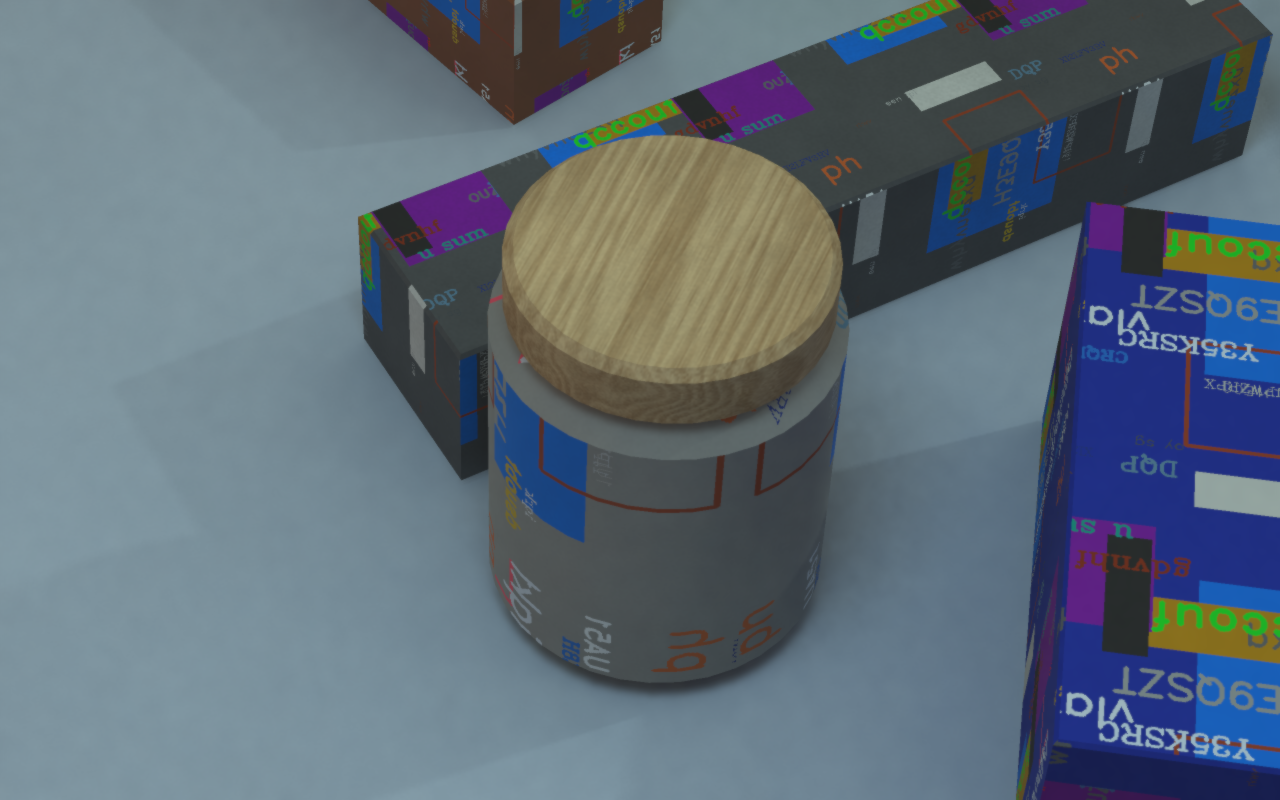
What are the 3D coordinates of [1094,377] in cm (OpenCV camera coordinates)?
(8.6, -0.4, 59.1)

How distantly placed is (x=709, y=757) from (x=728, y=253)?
0.11 metres

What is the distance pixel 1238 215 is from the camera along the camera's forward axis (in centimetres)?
71.7

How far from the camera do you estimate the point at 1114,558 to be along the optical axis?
1.846ft

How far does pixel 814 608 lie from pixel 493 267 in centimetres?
9.7

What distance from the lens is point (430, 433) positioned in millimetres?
664

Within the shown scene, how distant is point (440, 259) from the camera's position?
25.37 inches

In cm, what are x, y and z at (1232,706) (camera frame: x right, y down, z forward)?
(10.3, 5.4, 54.2)

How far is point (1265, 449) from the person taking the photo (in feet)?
1.91

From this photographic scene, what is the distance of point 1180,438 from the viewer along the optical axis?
0.58 m

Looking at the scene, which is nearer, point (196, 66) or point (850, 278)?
point (850, 278)

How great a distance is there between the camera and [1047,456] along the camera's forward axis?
2.108 feet

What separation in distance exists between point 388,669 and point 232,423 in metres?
0.07

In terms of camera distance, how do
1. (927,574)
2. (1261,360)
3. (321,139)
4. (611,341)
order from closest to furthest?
(611,341)
(1261,360)
(927,574)
(321,139)

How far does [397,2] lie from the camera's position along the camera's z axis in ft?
2.43

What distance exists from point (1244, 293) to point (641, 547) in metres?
0.13

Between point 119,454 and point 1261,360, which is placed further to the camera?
point 119,454

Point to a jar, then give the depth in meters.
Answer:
(663,406), 0.558 meters
